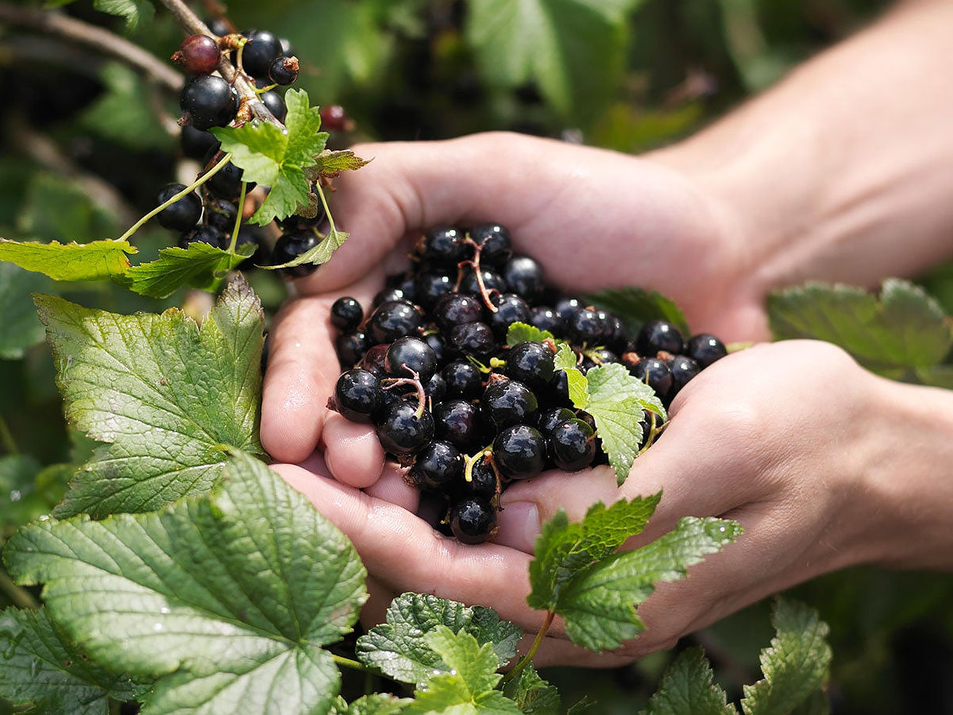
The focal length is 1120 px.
1. How distant is the green leaf at (156,397) from the pile of blackcurrant at (484,378)?
Just about 9 centimetres.
2. Compare the depth of the pile of blackcurrant at (484,378) and point (580,115). Which is farther?
Point (580,115), by depth.
3. Between point (488,480) and point (447,276), how far is it?
~8 centimetres
4. which one closer to camera, the green leaf at (156,397) or point (577,276)?
The green leaf at (156,397) is closer to the camera.
5. is point (447,276) nearer to camera compared to point (488,480)
Write 1 for yes and 0 for no.
0
6. Compute the norm of the vector from point (580,115) to point (577,276).
roughly 10 centimetres
